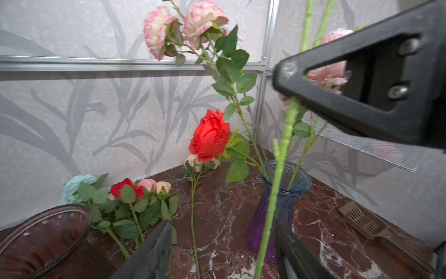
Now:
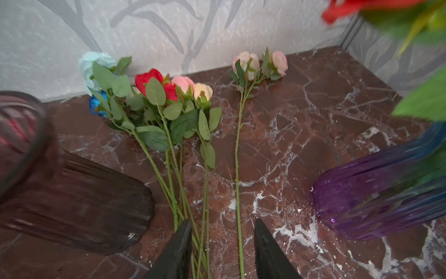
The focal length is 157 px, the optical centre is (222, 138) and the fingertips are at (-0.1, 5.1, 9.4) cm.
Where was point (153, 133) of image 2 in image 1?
[126, 225]
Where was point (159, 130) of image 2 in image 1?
[130, 222]
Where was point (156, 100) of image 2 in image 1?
[129, 199]
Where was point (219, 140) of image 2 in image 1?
[178, 220]
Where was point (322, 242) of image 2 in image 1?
[261, 275]
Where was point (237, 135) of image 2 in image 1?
[192, 213]
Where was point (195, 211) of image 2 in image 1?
out of view
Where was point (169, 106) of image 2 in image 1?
[138, 202]
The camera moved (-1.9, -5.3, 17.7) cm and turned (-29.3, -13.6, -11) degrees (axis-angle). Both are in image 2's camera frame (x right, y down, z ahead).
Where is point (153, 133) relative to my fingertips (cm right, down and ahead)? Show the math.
Same point in image 1: (126, 225)
Lens distortion: small, but non-square pixels can throw off triangulation
Depth ≈ 29.1 cm
Right of the camera = (x − centre x) × depth / focal length = (153 − 222) × 29.1 / 157 = -12.8 cm
Down from the camera = (y − centre y) × depth / focal length = (133 − 138) × 29.1 / 157 = -0.9 cm
From the fingertips = (right, down, depth) − fingertips = (-12.8, -0.9, 29.1) − (-0.1, 5.1, 9.4) = (-12.7, -6.0, 19.7) cm
If I closed now, would that point be between the fingertips? no
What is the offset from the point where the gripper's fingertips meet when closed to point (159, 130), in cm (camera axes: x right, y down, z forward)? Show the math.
Same point in image 1: (130, 222)
Lens distortion: small
Corrected for the turn = (130, 222) rotated by (29.3, 13.6, 11) degrees = (176, 120)
Shift in x = 176 − 159 = 17 px
Pixels from centre = 176 − 222 = -46 px
Depth = (focal length × move right − pixels from centre × move ahead) / shift = (157 × (-1.9) − (-46) × 17.7) / 17 = (-298.3 − (-814.2)) / 17 = 515.9 / 17 = 30.3 cm
Right of the camera = (x − centre x) × depth / focal length = (159 − 222) × 30.3 / 157 = -12.2 cm
Down from the camera = (y − centre y) × depth / focal length = (130 − 138) × 30.3 / 157 = -1.5 cm
From the fingertips = (right, down, depth) − fingertips = (-12.2, -1.5, 30.3) − (-0.1, 5.1, 9.4) = (-12.1, -6.6, 20.9) cm
If I closed now, would that point be between the fingertips? no
